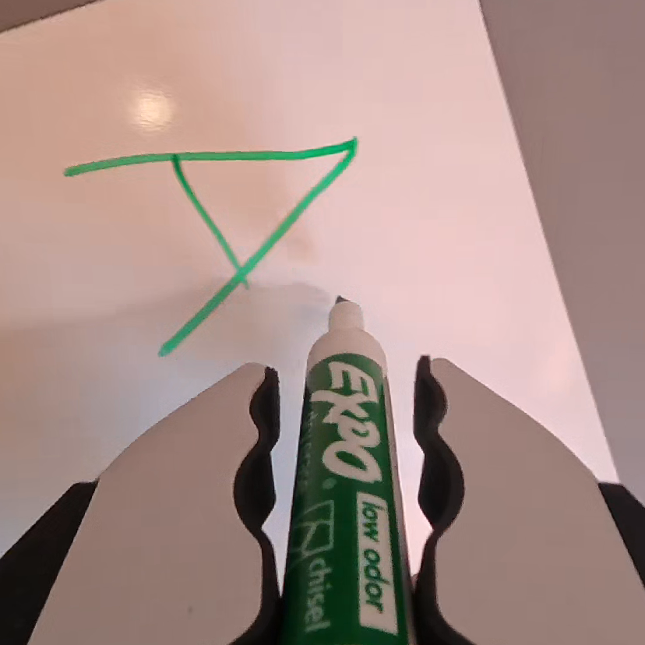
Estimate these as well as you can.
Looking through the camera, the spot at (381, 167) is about 17 centimeters away.
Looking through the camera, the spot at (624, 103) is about 18 centimeters away.
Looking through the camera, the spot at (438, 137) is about 17 centimeters away.
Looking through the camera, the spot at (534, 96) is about 18 centimeters away.
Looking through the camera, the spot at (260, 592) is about 7 centimeters away.
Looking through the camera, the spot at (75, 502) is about 9 centimeters away.
